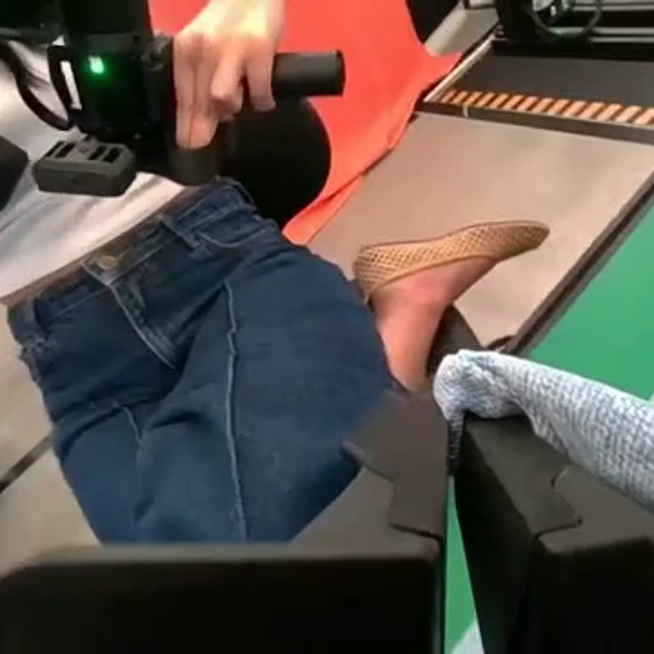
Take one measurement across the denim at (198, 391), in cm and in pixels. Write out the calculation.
Physical size ≈ 33.4 cm
Edges: (65, 477), (354, 291)
Size in the image = sqrt((354 - 65)^2 + (477 - 291)^2) = 344 px
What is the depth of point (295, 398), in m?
0.354
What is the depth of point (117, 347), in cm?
57.6
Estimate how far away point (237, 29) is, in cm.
37.5
